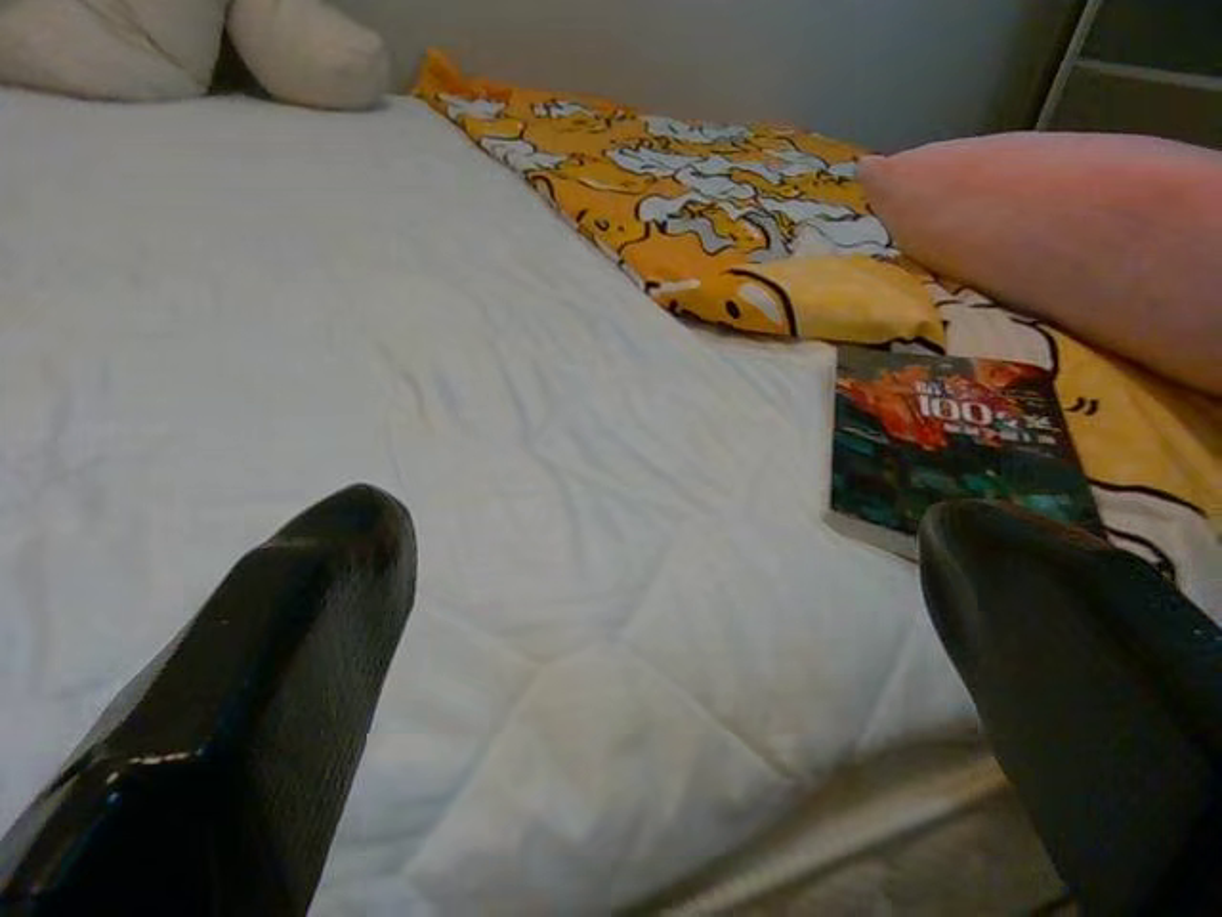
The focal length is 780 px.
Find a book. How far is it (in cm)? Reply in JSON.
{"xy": [930, 430], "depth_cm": 47.7}
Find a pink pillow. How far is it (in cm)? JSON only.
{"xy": [1089, 230], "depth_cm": 54.3}
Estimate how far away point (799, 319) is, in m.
0.59
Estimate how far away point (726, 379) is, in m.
0.53
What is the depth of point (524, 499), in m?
0.39
